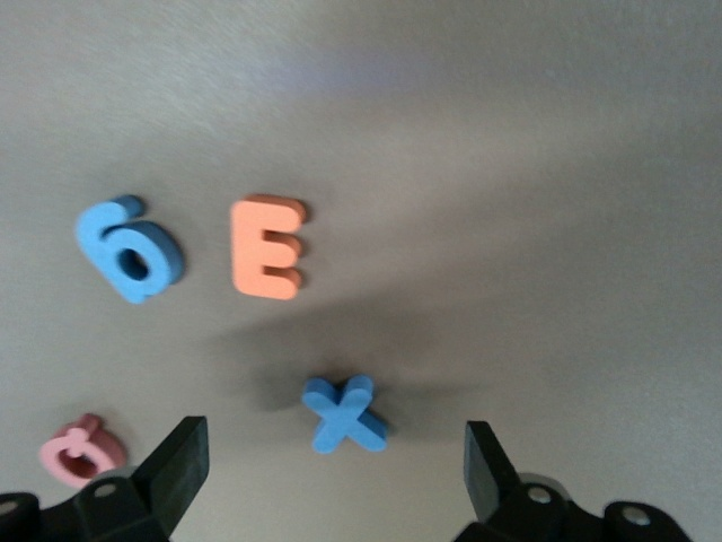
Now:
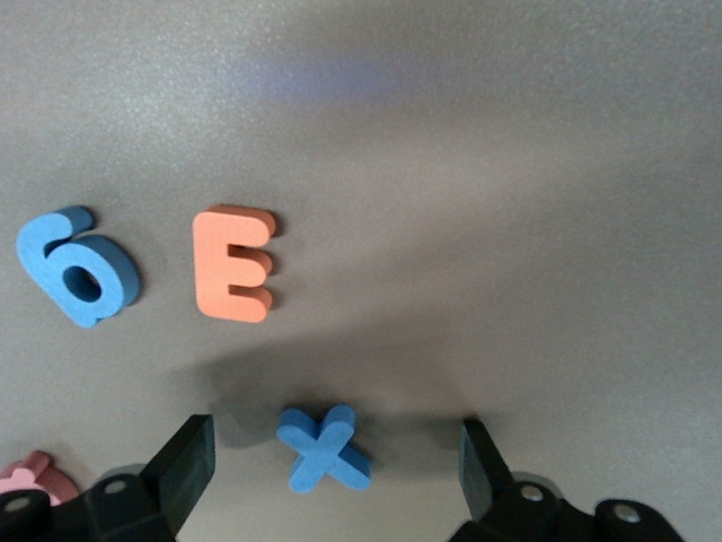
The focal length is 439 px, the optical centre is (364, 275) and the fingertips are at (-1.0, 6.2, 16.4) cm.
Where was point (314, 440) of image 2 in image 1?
[335, 405]
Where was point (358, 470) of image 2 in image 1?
[375, 433]
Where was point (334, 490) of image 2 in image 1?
[353, 451]
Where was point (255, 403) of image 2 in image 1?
[283, 372]
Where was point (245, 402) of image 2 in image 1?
[274, 371]
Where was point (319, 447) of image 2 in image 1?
[340, 412]
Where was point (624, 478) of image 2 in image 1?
[617, 444]
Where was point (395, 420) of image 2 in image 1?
[409, 389]
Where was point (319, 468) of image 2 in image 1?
[340, 431]
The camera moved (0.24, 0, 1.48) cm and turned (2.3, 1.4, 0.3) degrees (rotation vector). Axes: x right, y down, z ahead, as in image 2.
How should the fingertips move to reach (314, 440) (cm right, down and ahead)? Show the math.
Same point in image 1: (335, 405)
Lens distortion: small
Corrected for the turn = (335, 405) rotated by (-2.3, -1.4, -0.3) degrees = (325, 425)
Shift in y = 425 - 440 = -15 px
Pixels from centre = 425 - 275 = 150 px
Depth = (focal length * move down - pixels from centre * move ahead) / shift = (439 * 0 - 150 * 1.48) / (-15) = (0 - 222) / (-15) = -222 / (-15) = 14.8 cm
Right of the camera = (x - centre x) * depth / focal length = (314 - 364) * 14.8 / 439 = -1.7 cm
Down from the camera = (y - centre y) * depth / focal length = (440 - 275) * 14.8 / 439 = 5.6 cm
Offset = (right, down, depth) - fingertips = (-1.7, 5.6, 14.8) - (-1.0, 6.2, 16.4) = (-0.7, -0.6, -1.6) cm
Between the fingers? yes
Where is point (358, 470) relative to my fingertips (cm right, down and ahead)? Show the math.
Same point in image 1: (375, 433)
Lens distortion: small
Corrected for the turn = (375, 433) rotated by (-2.3, -1.4, -0.3) degrees = (365, 453)
Shift in y = 453 - 470 = -17 px
Pixels from centre = 453 - 275 = 178 px
Depth = (focal length * move down - pixels from centre * move ahead) / shift = (439 * 0 - 178 * 1.48) / (-17) = (0 - 263.44) / (-17) = -263.44 / (-17) = 15.5 cm
Right of the camera = (x - centre x) * depth / focal length = (358 - 364) * 15.5 / 439 = -0.2 cm
Down from the camera = (y - centre y) * depth / focal length = (470 - 275) * 15.5 / 439 = 6.9 cm
Offset = (right, down, depth) - fingertips = (-0.2, 6.9, 15.5) - (-1.0, 6.2, 16.4) = (0.8, 0.7, -0.9) cm
Between the fingers? yes
